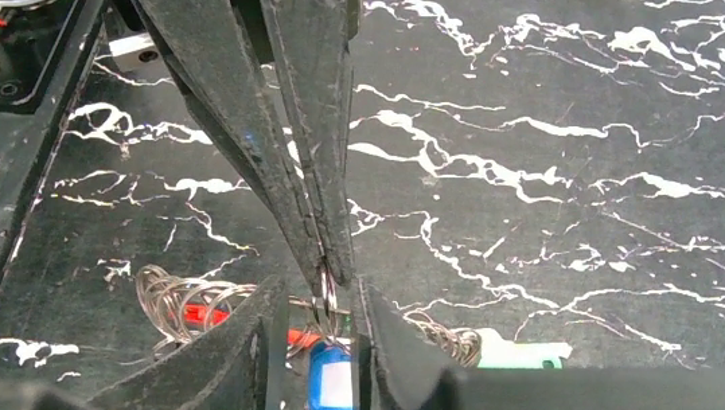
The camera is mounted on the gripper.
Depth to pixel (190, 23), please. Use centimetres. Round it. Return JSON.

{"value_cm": 12}

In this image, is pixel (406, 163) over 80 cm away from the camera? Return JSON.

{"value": false}

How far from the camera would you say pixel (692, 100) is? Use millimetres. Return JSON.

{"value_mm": 381}

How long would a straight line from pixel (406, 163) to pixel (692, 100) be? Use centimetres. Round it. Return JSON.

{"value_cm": 20}

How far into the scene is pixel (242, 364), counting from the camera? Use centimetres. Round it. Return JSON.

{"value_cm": 9}

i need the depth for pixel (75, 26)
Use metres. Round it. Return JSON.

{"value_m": 0.36}

